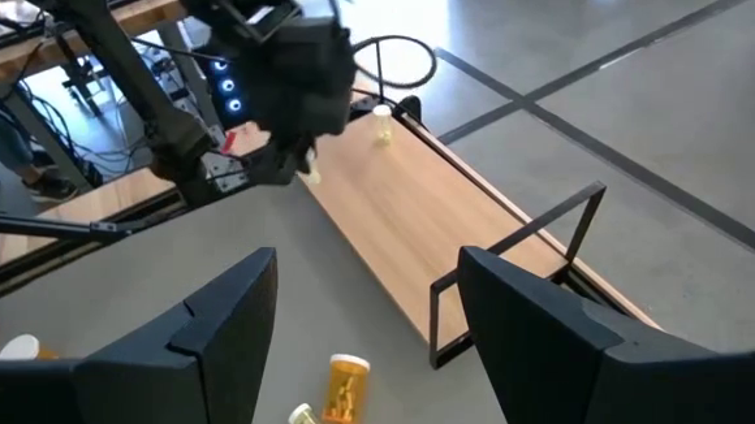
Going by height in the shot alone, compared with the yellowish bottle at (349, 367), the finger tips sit higher.
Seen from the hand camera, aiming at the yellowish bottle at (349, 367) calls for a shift down.
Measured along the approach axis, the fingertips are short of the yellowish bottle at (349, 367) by 28 centimetres.
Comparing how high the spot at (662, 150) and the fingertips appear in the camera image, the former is higher.
